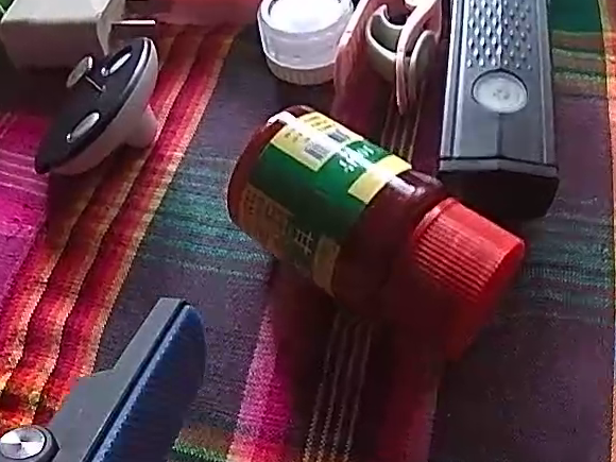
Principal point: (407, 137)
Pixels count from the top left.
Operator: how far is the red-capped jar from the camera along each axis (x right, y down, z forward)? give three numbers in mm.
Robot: -15, 11, 122
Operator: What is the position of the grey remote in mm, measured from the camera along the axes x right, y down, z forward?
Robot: 20, -1, 146
